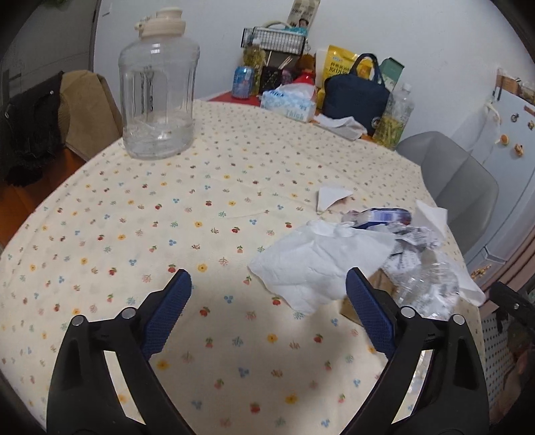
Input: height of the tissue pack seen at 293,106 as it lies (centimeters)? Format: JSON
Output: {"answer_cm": 6.0}
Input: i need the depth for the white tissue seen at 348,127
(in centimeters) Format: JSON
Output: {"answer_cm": 57.1}
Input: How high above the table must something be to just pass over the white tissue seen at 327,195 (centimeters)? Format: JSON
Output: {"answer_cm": 1.9}
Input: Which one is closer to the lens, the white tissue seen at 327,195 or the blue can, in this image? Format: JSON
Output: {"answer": "white tissue"}
